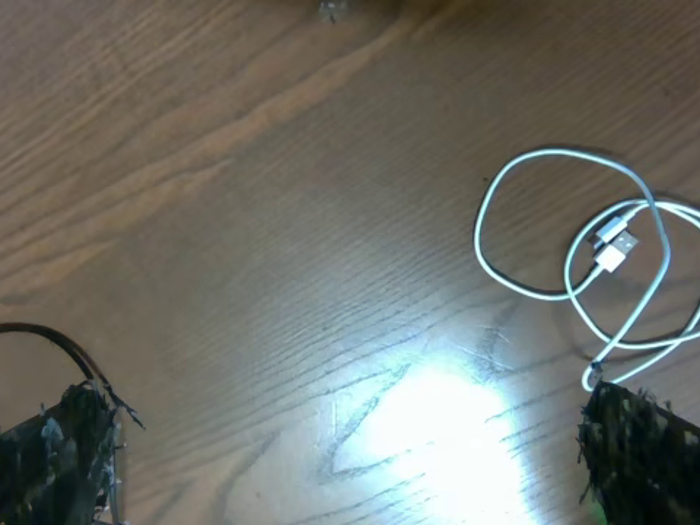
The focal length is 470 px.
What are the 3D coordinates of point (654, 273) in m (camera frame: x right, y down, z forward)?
(0.197, 0.007, 0.310)

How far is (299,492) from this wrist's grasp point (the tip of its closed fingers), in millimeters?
294

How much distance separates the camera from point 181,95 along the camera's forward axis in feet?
1.017

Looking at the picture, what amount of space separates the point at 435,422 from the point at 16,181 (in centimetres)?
34.3

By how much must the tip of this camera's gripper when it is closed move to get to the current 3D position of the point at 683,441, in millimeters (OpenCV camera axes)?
(50, -9, -27)

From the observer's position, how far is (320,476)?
0.349m

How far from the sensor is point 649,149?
298 mm

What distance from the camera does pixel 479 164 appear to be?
30.6cm

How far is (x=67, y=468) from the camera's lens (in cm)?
8.3

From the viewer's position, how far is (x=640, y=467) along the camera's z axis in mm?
77

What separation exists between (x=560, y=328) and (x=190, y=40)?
0.311 m

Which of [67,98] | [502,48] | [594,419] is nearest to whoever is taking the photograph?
[594,419]

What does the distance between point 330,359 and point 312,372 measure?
0.016 metres

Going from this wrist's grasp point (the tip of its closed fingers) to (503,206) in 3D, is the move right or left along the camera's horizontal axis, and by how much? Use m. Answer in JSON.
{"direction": "right", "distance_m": 0.102}

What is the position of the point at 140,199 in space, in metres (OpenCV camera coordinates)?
(-0.145, -0.044, 0.323)

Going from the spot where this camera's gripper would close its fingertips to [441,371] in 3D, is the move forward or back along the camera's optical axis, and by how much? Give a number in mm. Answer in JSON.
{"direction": "forward", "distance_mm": 235}

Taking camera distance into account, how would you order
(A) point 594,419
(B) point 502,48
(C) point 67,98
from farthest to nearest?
(C) point 67,98 → (B) point 502,48 → (A) point 594,419

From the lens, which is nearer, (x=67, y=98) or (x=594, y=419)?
(x=594, y=419)

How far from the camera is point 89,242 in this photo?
0.331m

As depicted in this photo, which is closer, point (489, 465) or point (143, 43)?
point (143, 43)

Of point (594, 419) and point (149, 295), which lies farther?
point (149, 295)

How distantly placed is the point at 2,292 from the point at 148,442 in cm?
15.6

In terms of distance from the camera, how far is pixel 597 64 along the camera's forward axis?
0.957 feet

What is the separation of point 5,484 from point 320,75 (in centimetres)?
28.2

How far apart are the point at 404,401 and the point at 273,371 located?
0.096 m

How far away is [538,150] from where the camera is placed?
0.989ft

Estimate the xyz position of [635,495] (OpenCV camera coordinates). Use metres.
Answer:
(0.048, 0.040, 0.081)
